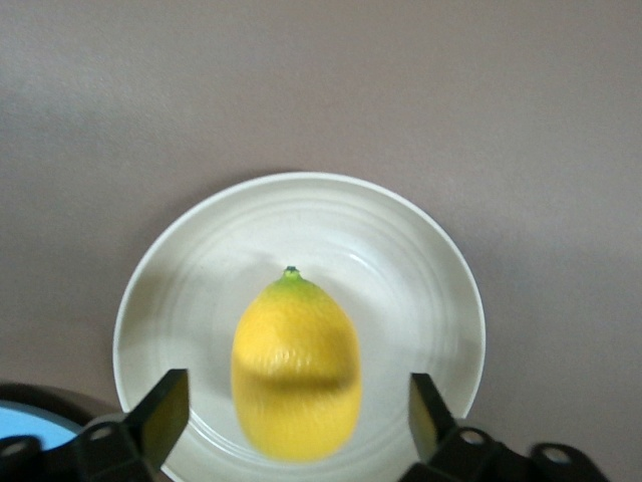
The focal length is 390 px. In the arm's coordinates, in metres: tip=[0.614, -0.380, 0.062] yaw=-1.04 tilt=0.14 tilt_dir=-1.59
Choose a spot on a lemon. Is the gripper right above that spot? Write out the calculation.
Lemon: at (296, 367)
Spot straight below the gripper: (299, 392)
Error right in the image ≈ -0.001 m
Error up in the image ≈ 0.012 m
Image right, in the arm's axes = (cos(yaw), sin(yaw)) = (cos(-1.04), sin(-1.04)) = (0.506, -0.862)
Image up, in the arm's axes = (-sin(yaw), cos(yaw)) = (0.862, 0.506)
Move = error right × image right + error up × image up = -0.001 × (0.506, -0.862) + 0.012 × (0.862, 0.506) = (0.010, 0.007) m
New position = tip + move = (0.614, -0.380) + (0.010, 0.007) = (0.624, -0.373) m
Length of the move = √(0.010² + 0.007²) = 0.012 m
Lined up (within 0.02 m)? 0.012 < 0.02, so yes
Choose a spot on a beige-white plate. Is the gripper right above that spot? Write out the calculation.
Beige-white plate: at (401, 261)
Spot straight below the gripper: (299, 392)
Error right in the image ≈ 0.060 m
Error up in the image ≈ 0.043 m
Image right, in the arm's axes = (cos(yaw), sin(yaw)) = (cos(-1.04), sin(-1.04)) = (0.506, -0.862)
Image up, in the arm's axes = (-sin(yaw), cos(yaw)) = (0.862, 0.506)
Move = error right × image right + error up × image up = 0.060 × (0.506, -0.862) + 0.043 × (0.862, 0.506) = (0.067, -0.030) m
New position = tip + move = (0.614, -0.380) + (0.067, -0.030) = (0.681, -0.410) m
Length of the move = √(0.067² + (-0.030)²) = 0.073 m
Lined up (within 0.02 m)? 0.073 ≥ 0.02, so no
